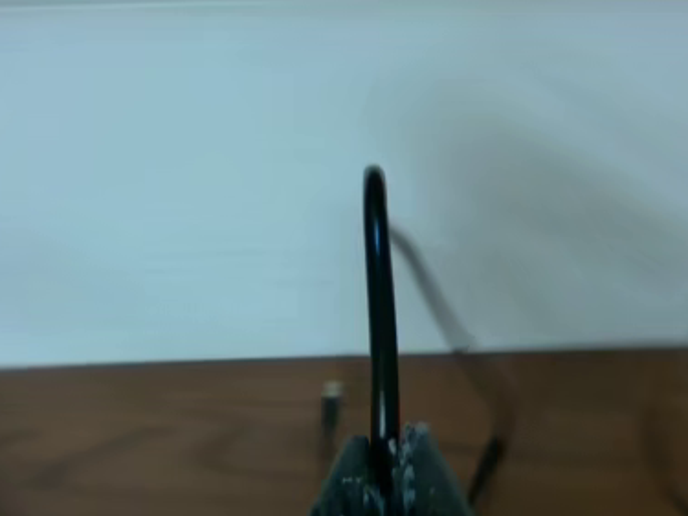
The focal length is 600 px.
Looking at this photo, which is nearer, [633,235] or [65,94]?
[65,94]

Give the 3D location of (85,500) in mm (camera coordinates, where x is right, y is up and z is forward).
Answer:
(-218, -205, 504)

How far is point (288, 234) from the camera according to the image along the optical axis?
437mm

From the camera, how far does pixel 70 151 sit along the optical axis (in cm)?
37.8

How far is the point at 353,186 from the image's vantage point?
1.316ft

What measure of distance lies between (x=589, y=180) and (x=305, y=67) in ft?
0.677

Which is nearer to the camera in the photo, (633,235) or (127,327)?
(633,235)

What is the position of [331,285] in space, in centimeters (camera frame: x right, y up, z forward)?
(-1.0, -2.3, 48.4)

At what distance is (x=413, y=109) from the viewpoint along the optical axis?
13.96 inches

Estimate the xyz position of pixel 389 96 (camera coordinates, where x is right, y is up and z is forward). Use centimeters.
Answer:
(2.7, 9.3, 34.8)

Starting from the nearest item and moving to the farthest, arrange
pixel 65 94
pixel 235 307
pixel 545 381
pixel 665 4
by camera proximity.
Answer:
pixel 665 4
pixel 65 94
pixel 235 307
pixel 545 381

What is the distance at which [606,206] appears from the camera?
16.45 inches

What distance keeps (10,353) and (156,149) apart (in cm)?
30.7

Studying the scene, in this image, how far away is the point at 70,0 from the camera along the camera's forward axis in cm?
30.9

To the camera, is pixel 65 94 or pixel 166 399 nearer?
pixel 65 94

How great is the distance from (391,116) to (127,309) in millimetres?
286

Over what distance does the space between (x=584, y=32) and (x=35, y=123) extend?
1.043ft

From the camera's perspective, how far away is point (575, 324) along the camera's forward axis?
0.534 meters

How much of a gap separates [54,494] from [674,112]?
556 millimetres

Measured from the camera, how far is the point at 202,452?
0.523 meters

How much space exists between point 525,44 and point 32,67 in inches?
10.61

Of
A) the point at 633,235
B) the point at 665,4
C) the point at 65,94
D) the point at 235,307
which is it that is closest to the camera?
the point at 665,4

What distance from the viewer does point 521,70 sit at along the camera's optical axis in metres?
0.335
